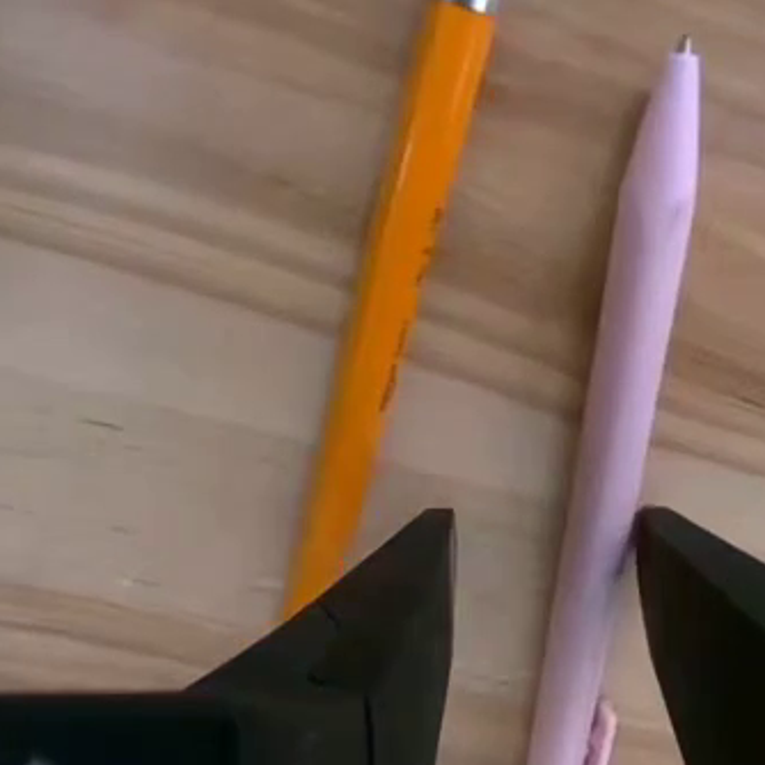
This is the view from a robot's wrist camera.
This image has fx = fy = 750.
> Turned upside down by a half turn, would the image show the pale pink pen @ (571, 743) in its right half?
no
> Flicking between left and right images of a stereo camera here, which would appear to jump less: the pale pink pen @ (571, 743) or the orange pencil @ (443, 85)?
the pale pink pen
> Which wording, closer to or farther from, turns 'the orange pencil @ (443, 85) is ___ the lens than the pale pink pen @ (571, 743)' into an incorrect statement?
farther from
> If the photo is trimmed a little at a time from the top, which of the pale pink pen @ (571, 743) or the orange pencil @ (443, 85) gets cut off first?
the orange pencil
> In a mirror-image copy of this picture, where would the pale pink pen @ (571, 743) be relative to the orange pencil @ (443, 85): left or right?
left
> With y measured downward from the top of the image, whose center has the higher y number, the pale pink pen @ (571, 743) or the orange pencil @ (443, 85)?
the pale pink pen
